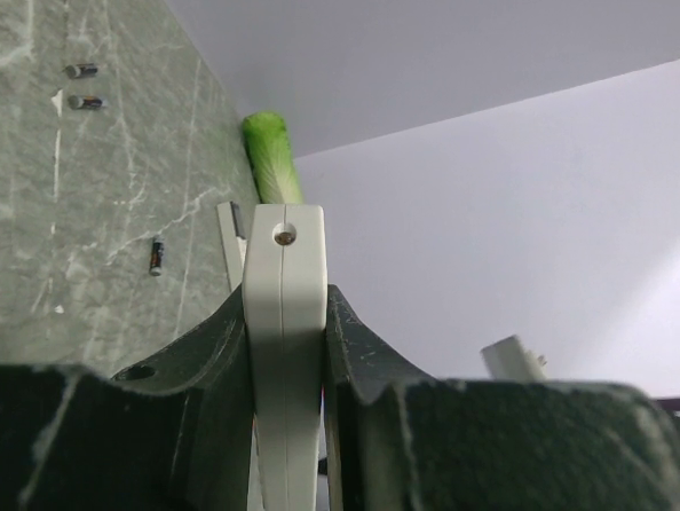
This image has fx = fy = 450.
The battery at <157, 246> right of the gripper?

No.

Let me know the depth of the battery at <157, 246>. I need it in inches. Digits only.

17.0

